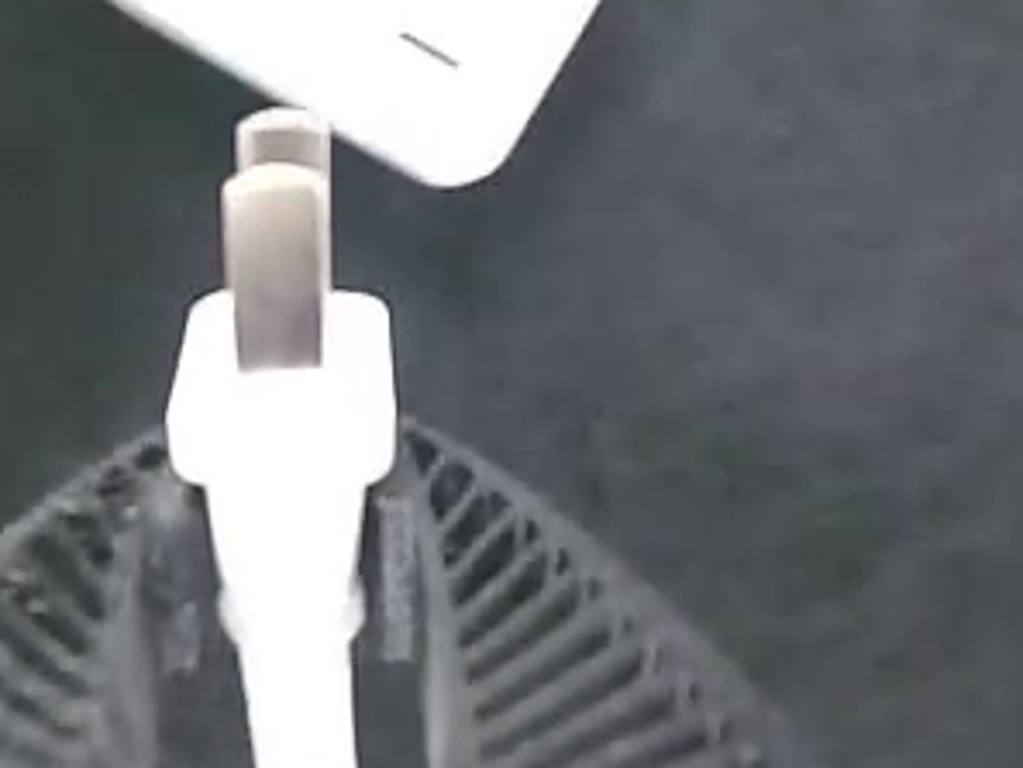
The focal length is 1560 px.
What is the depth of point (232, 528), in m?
0.116
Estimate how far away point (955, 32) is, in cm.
14.6
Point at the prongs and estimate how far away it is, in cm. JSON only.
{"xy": [280, 235], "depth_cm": 10.9}
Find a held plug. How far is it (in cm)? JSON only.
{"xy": [287, 390], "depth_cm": 11.4}
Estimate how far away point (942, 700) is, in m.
0.153
